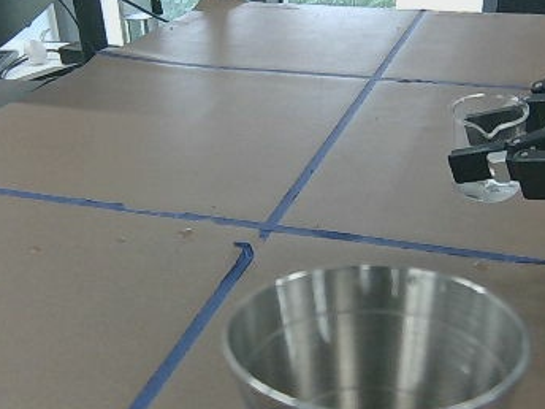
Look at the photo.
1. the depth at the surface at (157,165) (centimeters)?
71.1 cm
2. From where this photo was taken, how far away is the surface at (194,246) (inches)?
22.5 in
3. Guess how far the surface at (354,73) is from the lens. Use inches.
37.3 in
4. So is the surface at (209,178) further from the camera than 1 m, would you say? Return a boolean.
false
